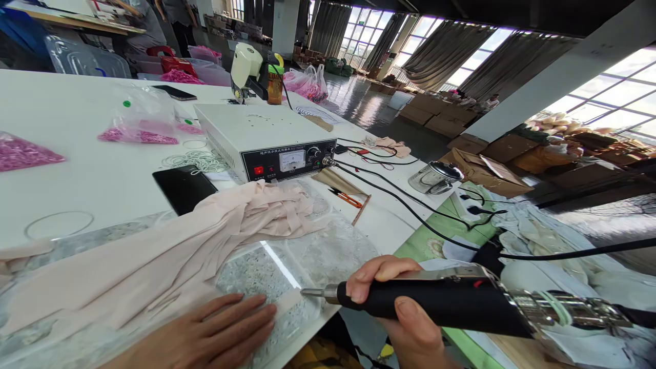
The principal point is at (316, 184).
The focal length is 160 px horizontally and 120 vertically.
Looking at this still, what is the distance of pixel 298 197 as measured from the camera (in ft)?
1.162

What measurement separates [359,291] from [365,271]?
0.92 inches

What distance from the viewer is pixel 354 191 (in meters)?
0.443

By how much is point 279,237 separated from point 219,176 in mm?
235

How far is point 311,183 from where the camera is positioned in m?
0.422

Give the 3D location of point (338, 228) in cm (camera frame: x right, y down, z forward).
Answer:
(4.6, 12.1, 33.4)

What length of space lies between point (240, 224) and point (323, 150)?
0.302 metres

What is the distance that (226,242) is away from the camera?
238 millimetres

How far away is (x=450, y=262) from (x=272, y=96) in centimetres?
107.1

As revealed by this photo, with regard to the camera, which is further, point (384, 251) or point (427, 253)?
point (427, 253)

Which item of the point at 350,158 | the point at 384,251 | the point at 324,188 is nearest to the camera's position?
the point at 384,251

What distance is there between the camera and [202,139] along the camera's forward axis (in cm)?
46.8

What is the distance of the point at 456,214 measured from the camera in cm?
61.2

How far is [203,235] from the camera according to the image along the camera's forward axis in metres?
0.225

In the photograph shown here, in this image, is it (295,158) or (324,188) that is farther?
(324,188)

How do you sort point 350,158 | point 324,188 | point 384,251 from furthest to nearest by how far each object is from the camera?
1. point 350,158
2. point 324,188
3. point 384,251

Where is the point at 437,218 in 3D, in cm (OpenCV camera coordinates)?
(42.6, 15.8, 56.6)

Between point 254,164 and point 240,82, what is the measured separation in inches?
22.69

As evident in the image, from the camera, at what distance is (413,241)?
0.449 m

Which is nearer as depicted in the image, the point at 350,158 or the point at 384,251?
the point at 384,251

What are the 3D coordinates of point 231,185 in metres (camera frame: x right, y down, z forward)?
(-0.190, 0.002, 0.362)

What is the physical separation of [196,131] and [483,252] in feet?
3.171

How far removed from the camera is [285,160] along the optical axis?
0.354 m
